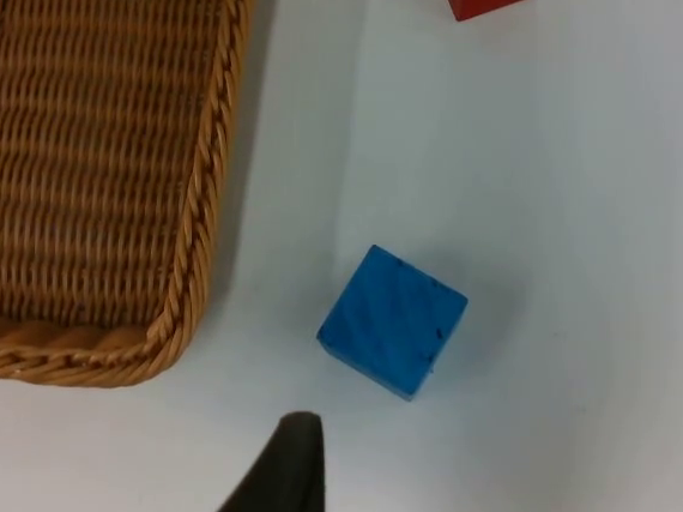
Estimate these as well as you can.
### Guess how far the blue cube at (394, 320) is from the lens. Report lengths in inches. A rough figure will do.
12 in

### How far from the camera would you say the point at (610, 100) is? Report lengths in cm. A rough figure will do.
39 cm

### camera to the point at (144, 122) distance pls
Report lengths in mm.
391 mm

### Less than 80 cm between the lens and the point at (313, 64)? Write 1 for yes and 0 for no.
1

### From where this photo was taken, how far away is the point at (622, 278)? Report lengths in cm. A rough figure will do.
36 cm

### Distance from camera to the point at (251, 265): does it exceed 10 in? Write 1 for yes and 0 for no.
1

